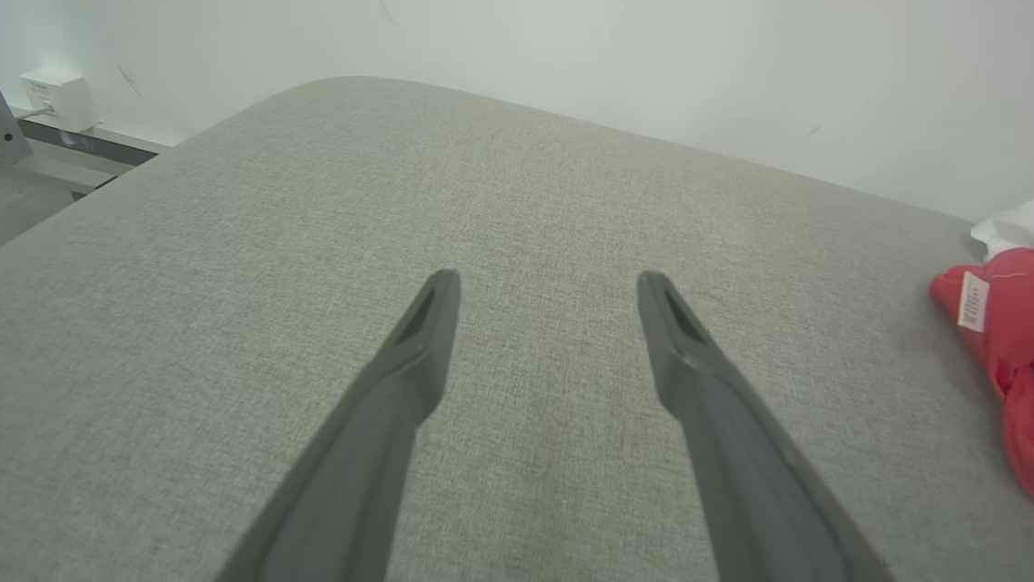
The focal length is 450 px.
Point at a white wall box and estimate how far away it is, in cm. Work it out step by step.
Location: (53, 96)
Opposite edges: (48, 68), (73, 131)
Size in pixels = sqrt((73 - 48)**2 + (131 - 68)**2) = 68 px
Real size ~ 10.6 cm
Depth = focal length * real size / size in pixels = 450 * 10.6 / 68 = 70.1 cm
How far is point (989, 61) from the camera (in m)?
0.497
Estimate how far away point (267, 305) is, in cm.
20.0
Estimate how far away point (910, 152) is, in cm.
56.7
